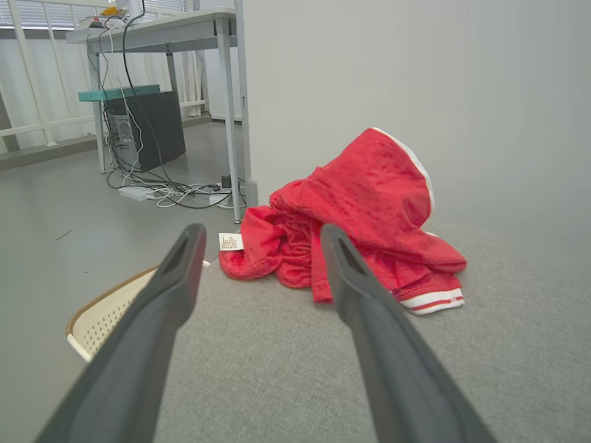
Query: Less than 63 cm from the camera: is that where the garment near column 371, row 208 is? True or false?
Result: True.
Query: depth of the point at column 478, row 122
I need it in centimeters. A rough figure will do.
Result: 64 cm.
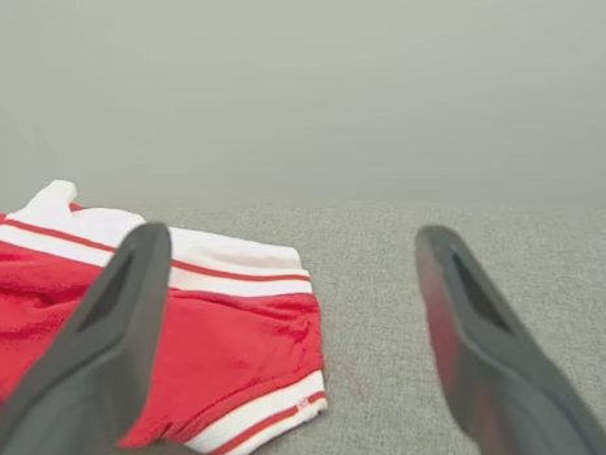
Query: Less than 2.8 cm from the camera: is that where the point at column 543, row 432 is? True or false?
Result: False.
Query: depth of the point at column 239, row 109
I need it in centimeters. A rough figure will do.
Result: 76 cm.
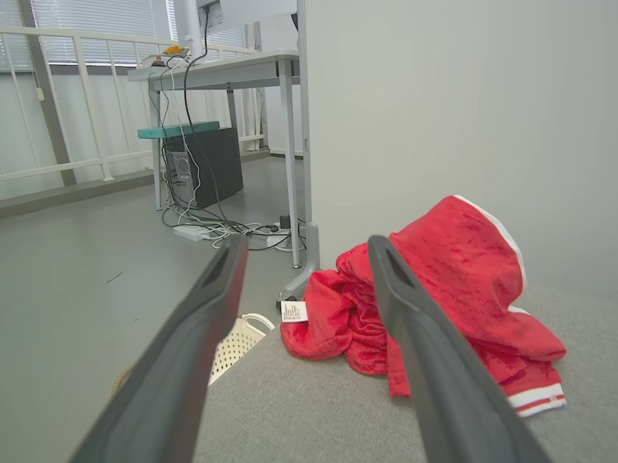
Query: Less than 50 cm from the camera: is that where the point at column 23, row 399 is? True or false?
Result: False.
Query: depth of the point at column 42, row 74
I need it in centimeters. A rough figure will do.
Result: 191 cm.
